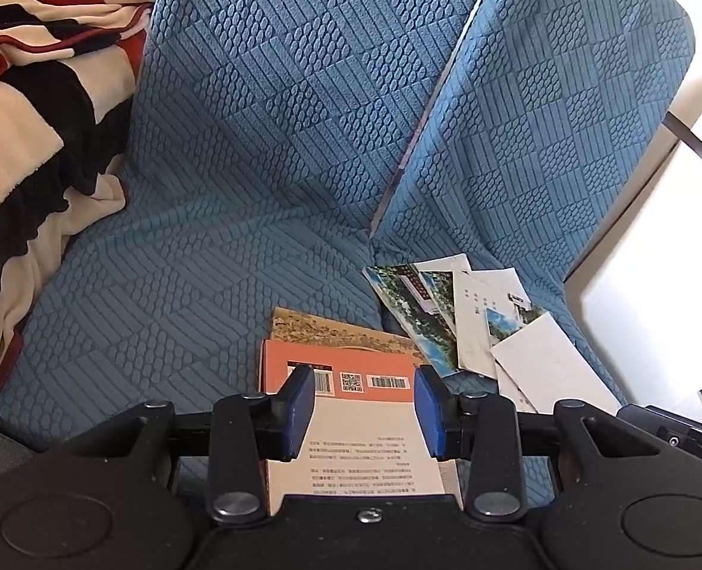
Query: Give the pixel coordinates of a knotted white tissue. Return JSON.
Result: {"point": null}
Query: Which has the lower depth value, the point at x=109, y=350 or the point at x=151, y=192? Return JSON.
Result: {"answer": "point at x=109, y=350"}
Query: Where along the depth axis is the orange-and-white book, counting from the camera? Answer in millimeters. Return JSON.
Result: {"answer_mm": 369}
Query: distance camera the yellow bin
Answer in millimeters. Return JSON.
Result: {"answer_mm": null}
Query: In terms of depth, which comes first from the camera: the point at x=190, y=359 or the point at x=328, y=151? Return JSON.
Result: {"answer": "point at x=190, y=359"}
Query: Please tell me whether the blue sofa seat near x=163, y=298 or the point at x=226, y=153 is farther from the camera. Return JSON.
Result: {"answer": "point at x=226, y=153"}
